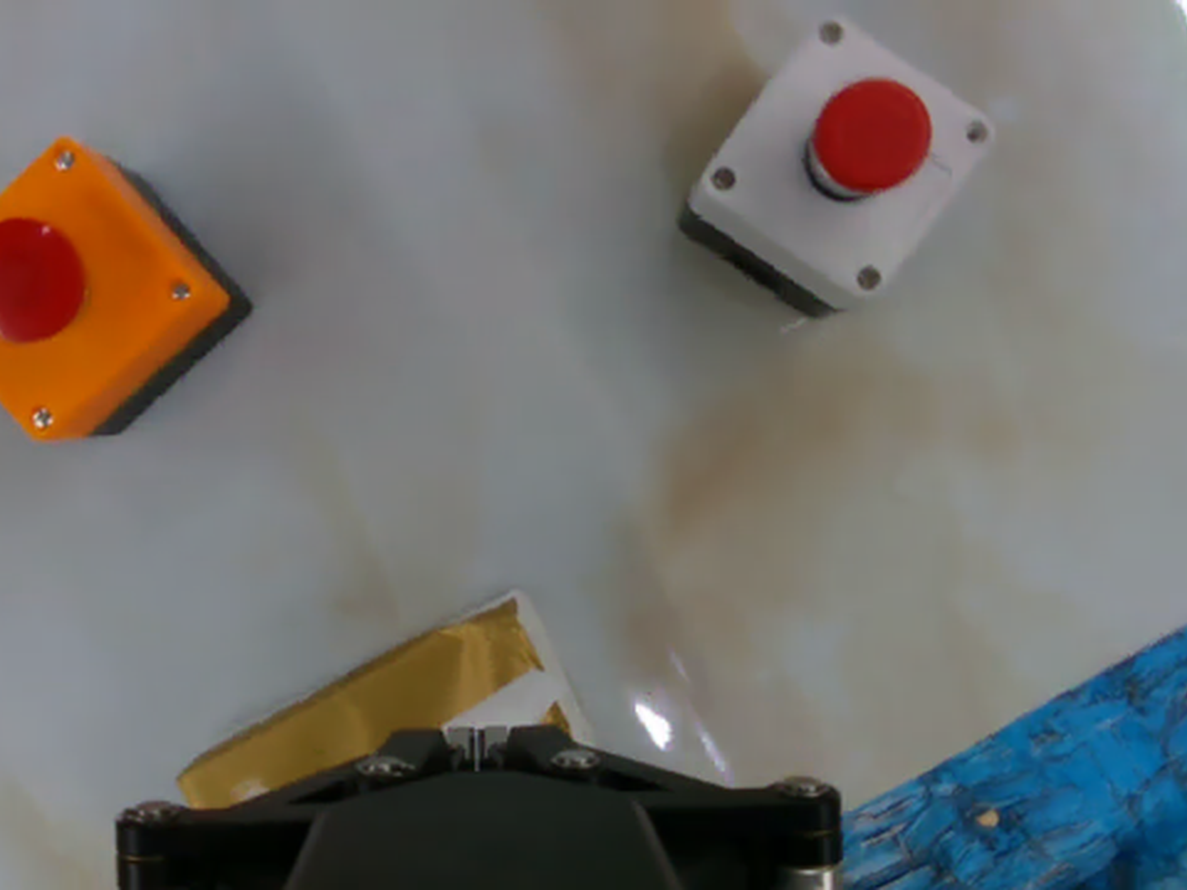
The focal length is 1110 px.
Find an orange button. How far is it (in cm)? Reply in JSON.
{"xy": [70, 283], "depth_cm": 36.3}
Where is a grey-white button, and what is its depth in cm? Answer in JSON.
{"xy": [842, 169], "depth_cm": 34.2}
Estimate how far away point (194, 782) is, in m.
0.400
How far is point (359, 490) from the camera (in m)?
0.448
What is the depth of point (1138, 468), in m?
0.435
